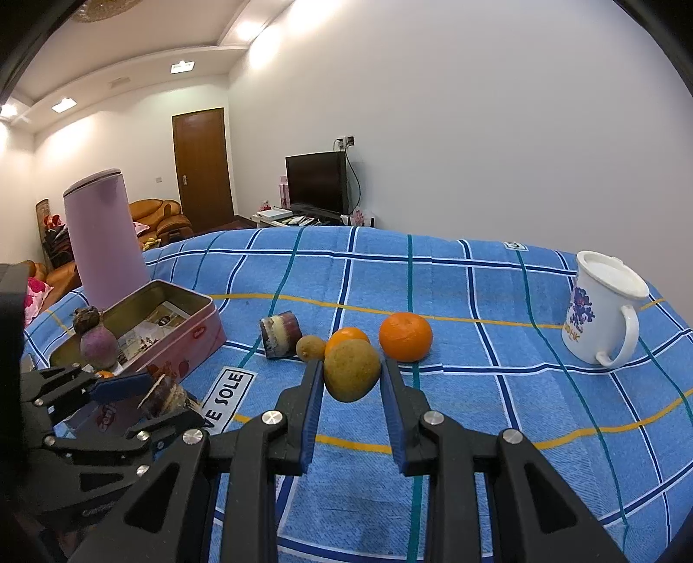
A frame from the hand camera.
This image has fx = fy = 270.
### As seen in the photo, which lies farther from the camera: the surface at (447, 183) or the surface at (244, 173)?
The surface at (244, 173).

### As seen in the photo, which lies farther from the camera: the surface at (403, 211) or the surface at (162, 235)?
The surface at (162, 235).

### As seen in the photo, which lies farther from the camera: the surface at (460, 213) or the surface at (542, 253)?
The surface at (460, 213).

